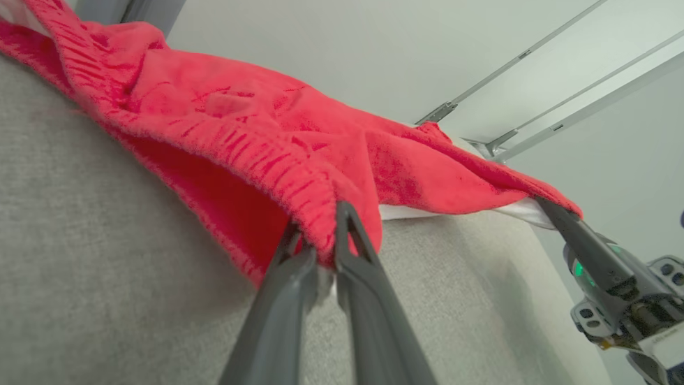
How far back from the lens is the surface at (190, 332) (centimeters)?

Close to 11.4 cm.

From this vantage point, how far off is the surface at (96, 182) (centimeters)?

Looks like 11.8 cm.

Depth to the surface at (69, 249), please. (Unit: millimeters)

The depth is 101 mm.

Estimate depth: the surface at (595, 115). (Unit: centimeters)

Roughly 107.1 cm.

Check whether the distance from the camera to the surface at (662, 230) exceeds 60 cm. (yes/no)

yes

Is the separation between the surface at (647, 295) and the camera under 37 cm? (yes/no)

yes

